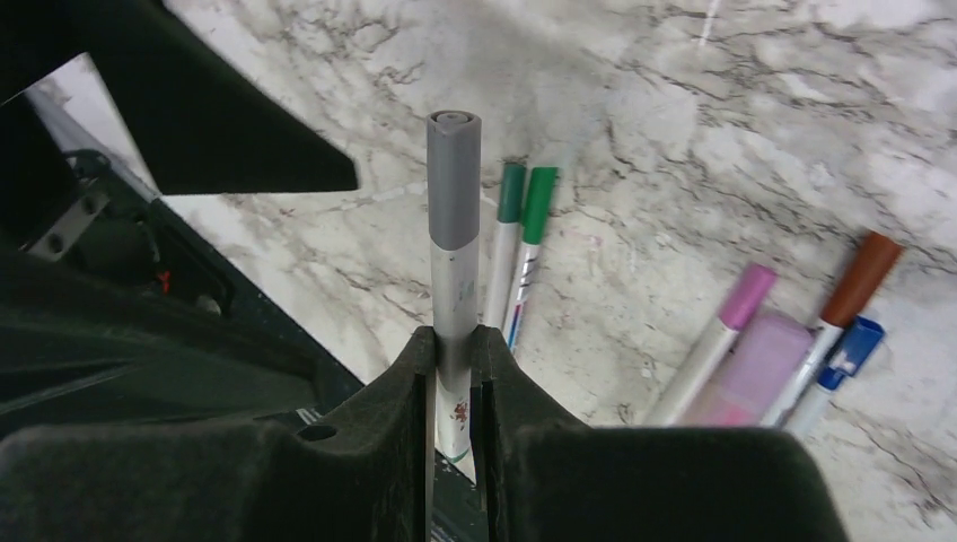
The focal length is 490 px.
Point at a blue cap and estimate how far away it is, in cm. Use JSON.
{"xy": [862, 338], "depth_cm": 20.2}
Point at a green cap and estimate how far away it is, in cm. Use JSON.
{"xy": [543, 174], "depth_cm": 24.5}
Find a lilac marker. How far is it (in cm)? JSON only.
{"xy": [755, 281], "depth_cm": 21.8}
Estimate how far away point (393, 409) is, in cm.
8.3
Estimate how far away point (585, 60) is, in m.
0.23
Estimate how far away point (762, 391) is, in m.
0.22
